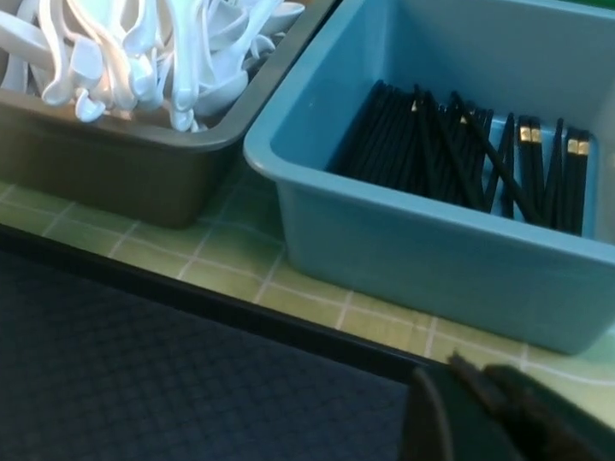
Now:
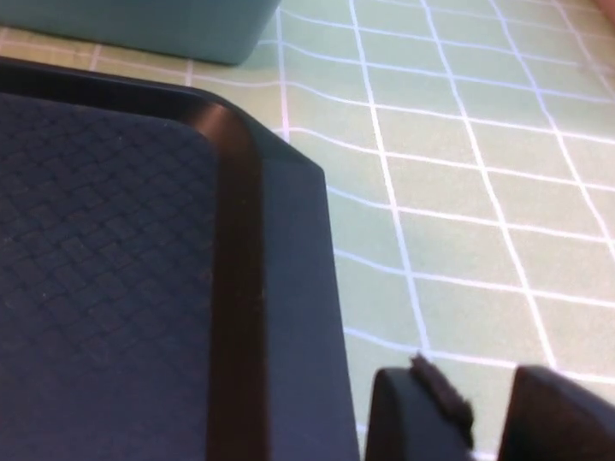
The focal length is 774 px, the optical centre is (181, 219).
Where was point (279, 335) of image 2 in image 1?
out of view
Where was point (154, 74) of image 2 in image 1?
[487, 356]
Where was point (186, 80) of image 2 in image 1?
[519, 367]
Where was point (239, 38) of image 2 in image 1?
[577, 332]
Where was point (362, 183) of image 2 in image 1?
out of view
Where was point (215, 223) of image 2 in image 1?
out of view
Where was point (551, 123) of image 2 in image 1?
out of view
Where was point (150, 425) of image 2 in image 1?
out of view
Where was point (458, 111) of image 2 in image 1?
out of view
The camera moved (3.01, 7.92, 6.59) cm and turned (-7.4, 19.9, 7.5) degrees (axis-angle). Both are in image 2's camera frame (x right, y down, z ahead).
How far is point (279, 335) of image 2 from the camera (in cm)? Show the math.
In image 1: out of view, so can't triangulate
Depth ≈ 24.6 cm
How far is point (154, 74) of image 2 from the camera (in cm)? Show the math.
In image 1: (487, 356)
Lens distortion: small
Corrected for the turn = (487, 356) rotated by (7.4, -19.9, -7.5) degrees = (210, 227)
Parallax in y = 227 - 74 = 153 px
Pixels from centre = 227 - 219 = 8 px
Depth = (focal length × move down - pixels from centre × move ahead) / parallax = (774 × 7.92 - 8 × 6.59) / 153 = (6130.08 - 52.72) / 153 = 6077.36 / 153 = 39.7 cm
